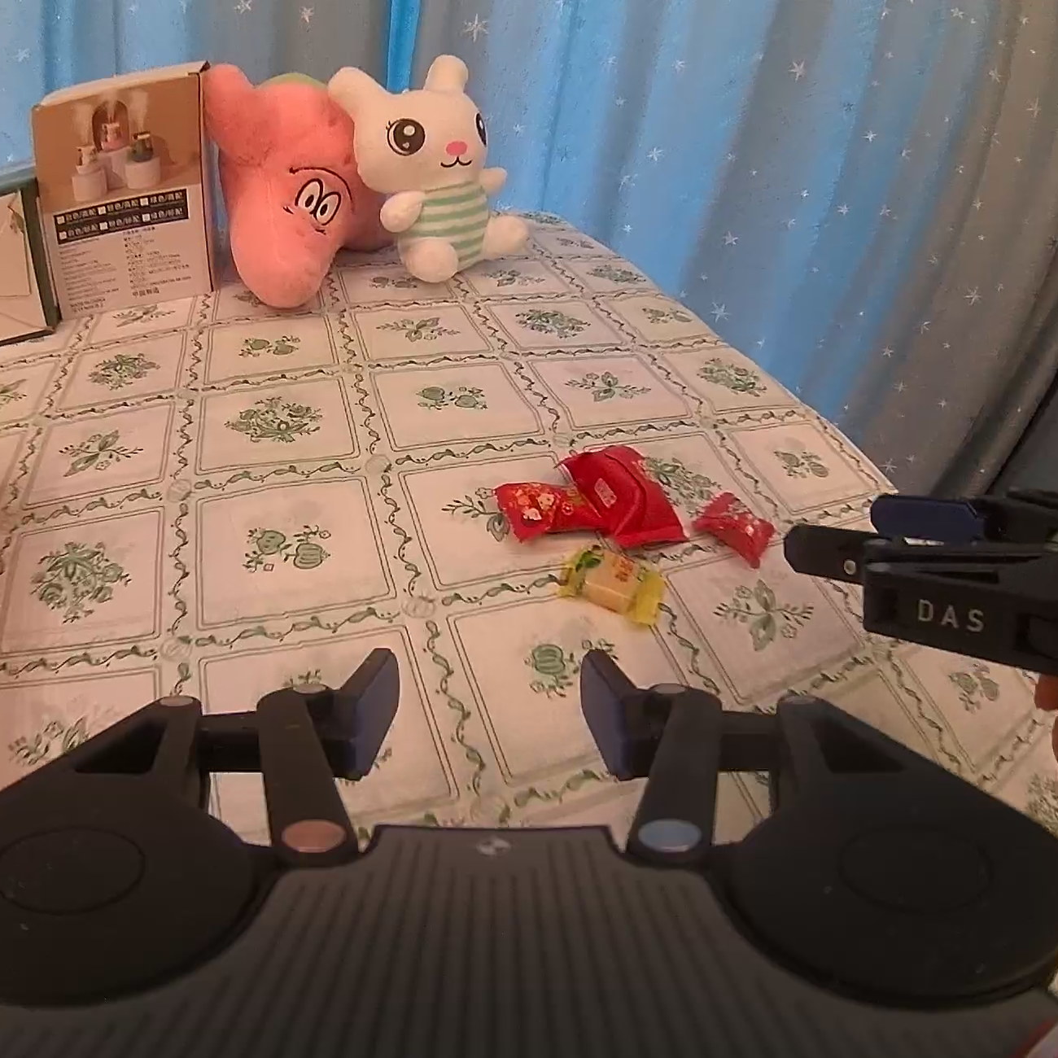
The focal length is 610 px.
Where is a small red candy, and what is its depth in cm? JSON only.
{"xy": [631, 504], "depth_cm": 27.2}
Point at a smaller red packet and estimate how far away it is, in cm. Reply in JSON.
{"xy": [727, 519], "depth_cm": 28.1}
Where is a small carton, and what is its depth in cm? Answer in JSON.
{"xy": [125, 192], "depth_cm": 34.1}
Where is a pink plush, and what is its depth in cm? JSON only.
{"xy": [297, 200], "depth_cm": 40.0}
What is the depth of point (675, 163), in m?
0.661
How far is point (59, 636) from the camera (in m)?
0.204
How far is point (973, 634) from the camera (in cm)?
11.9
